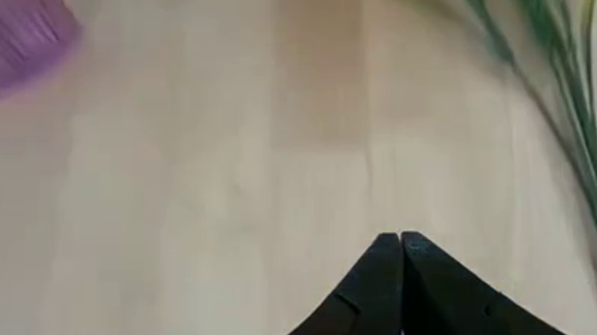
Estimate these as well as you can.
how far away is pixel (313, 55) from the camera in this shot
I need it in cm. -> 24.9 cm.
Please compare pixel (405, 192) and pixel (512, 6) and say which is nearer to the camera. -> Pixel (405, 192).
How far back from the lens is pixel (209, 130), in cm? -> 23.7 cm.
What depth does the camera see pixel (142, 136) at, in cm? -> 23.8 cm.
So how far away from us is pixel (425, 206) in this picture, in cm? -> 21.5 cm.
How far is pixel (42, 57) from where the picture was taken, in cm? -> 25.0 cm.
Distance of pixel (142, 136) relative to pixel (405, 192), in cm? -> 12.8 cm.
